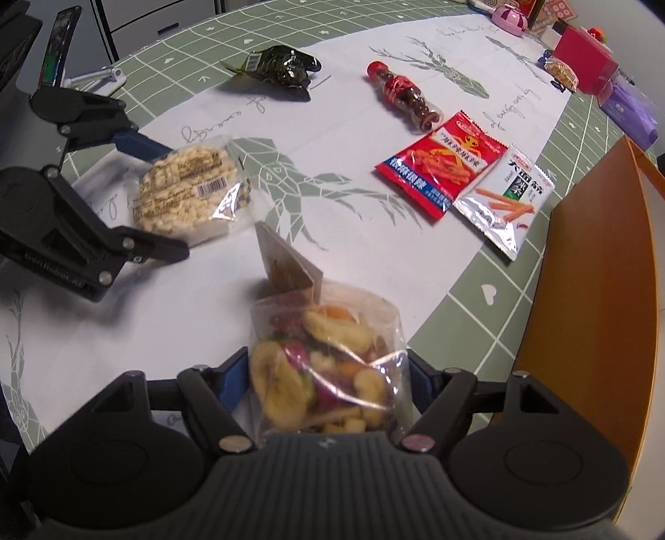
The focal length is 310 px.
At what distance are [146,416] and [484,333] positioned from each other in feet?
0.648

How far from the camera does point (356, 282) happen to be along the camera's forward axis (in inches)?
7.69

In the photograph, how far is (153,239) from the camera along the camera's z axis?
159mm

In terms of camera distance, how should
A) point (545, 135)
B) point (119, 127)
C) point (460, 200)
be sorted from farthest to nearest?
point (545, 135), point (460, 200), point (119, 127)

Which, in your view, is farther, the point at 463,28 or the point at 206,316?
the point at 463,28

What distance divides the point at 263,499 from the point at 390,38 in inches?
19.45

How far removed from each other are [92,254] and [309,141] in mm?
184

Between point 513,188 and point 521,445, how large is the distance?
0.245m

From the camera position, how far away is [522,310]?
0.198 metres

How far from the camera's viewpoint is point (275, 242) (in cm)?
13.3

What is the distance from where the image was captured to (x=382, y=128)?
0.253 meters

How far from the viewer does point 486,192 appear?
0.223 metres

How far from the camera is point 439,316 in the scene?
19.1cm

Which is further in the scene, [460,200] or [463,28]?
[463,28]

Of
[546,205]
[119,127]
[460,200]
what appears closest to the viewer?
[119,127]

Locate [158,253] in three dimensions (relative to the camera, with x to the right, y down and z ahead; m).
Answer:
(-0.102, -0.015, 0.168)

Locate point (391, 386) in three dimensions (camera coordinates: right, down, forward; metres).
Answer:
(0.022, 0.037, 0.101)

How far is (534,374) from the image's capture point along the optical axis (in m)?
0.152

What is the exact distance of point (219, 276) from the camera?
7.43 inches

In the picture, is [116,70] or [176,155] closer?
[176,155]

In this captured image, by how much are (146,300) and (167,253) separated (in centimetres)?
3.6

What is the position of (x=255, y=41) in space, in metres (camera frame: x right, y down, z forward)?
(-0.096, -0.313, 0.313)

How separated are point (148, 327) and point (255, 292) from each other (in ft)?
0.245
